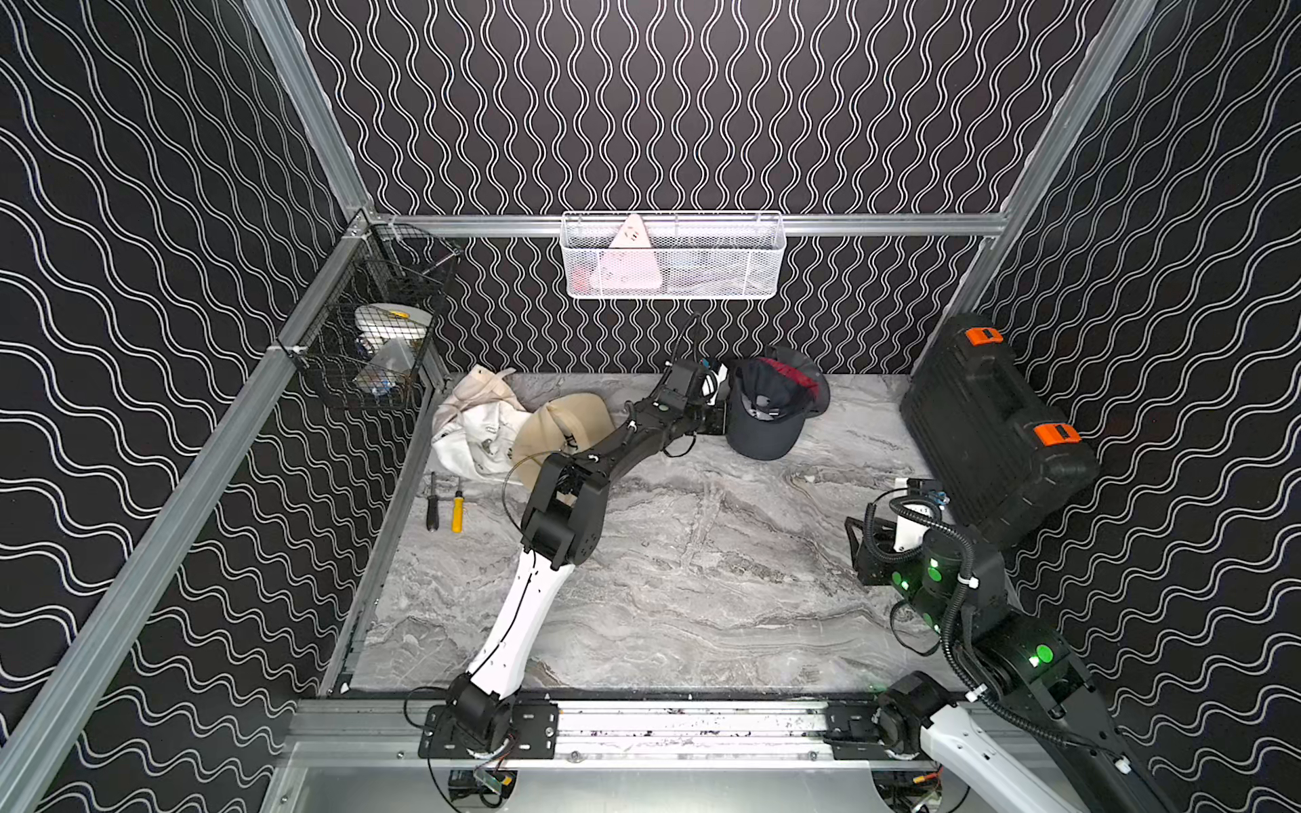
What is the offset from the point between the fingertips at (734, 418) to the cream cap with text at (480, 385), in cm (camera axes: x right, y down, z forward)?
-55.8, -7.7, 12.3
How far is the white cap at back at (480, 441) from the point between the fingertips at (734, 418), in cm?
52.4
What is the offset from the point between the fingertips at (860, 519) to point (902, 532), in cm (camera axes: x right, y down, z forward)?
1.7, 0.1, -8.4
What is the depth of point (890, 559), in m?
0.615
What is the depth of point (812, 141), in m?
0.865
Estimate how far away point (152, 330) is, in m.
1.067
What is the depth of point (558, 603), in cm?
88.7
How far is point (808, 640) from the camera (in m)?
0.853
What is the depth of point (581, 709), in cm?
79.2
